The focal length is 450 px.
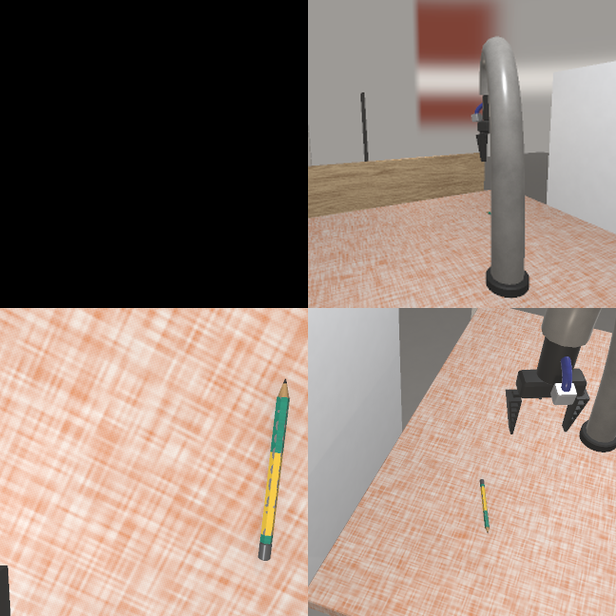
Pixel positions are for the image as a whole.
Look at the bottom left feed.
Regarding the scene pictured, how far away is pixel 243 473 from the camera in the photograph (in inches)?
12.78

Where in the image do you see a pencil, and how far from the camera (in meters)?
(274, 472), 0.315 meters

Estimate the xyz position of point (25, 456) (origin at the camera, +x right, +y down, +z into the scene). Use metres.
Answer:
(-0.091, -0.004, 0.331)

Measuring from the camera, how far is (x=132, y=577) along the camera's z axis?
0.34 meters

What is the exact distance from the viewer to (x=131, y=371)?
0.32 metres

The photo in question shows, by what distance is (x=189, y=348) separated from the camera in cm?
31.4

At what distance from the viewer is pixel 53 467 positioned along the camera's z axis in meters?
0.33

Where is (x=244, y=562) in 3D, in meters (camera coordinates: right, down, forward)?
(0.068, 0.076, 0.334)

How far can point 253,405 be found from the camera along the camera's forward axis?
0.32 m

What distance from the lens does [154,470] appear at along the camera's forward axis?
0.33 m

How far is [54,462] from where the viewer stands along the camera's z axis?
0.33 meters
